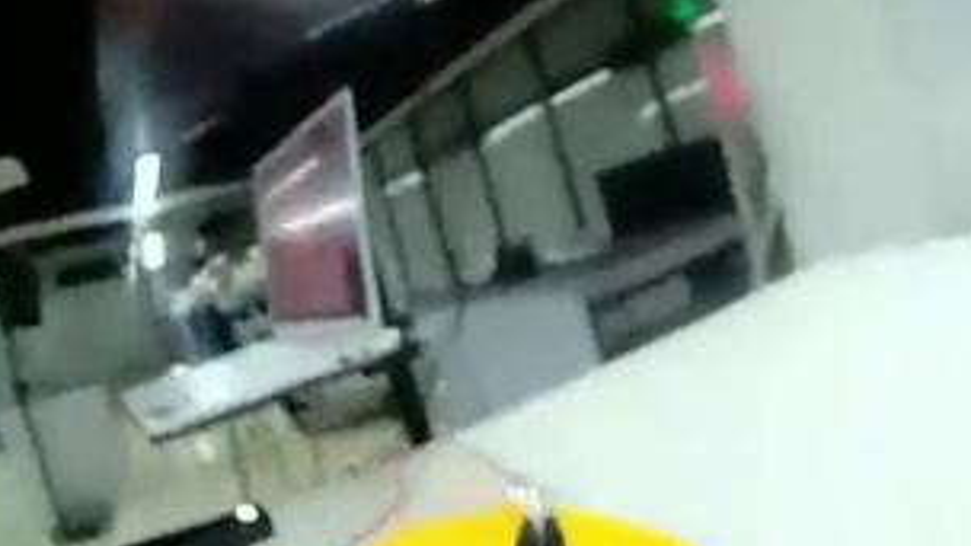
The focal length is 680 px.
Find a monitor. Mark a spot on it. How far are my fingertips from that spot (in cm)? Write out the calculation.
Where the fingertips would meet: at (576, 476), depth ≈ 12.8 cm
Monitor: at (308, 180), depth ≈ 74.8 cm
Ahead = object depth − fingertip depth = 74.8 − 12.8 = 62.0 cm
Right of the fingertips ≈ -25.4 cm
Down from the fingertips ≈ -7.9 cm
Total distance = √(ahead² + right² + down²) = √(62.0² + (-25.4)² + (-7.9)²) = 67.5 cm
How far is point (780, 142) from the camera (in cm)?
278.3
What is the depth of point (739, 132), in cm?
284.5
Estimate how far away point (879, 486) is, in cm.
32.5
